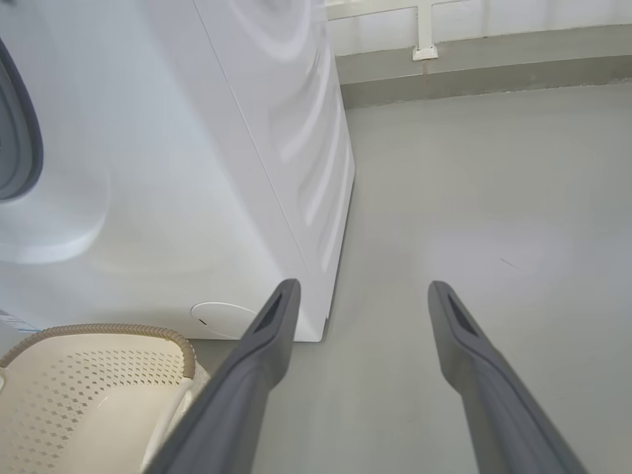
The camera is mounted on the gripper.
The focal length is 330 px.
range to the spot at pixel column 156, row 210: 28.2 centimeters
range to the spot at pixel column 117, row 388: 48.4 centimeters
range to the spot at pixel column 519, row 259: 45.6 centimeters
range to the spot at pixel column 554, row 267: 42.8 centimeters
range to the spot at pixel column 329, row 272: 47.9 centimeters
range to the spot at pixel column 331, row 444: 36.2 centimeters
